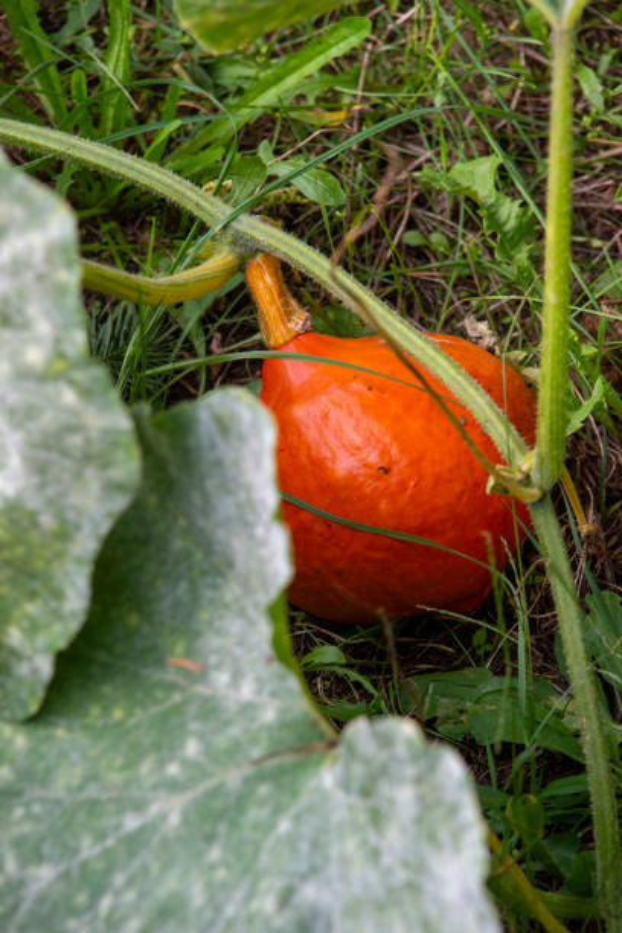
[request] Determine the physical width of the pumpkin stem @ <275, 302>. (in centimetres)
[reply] 2.3
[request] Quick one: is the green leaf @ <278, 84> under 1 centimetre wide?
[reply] no
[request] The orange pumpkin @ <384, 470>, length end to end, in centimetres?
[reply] 23.1
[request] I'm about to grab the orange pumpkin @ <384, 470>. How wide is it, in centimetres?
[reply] 15.9
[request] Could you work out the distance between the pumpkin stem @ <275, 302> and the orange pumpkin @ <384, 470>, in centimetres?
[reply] 13.6
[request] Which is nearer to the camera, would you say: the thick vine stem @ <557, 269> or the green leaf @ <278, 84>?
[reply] thick vine stem
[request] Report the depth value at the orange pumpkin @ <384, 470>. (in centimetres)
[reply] 85.3
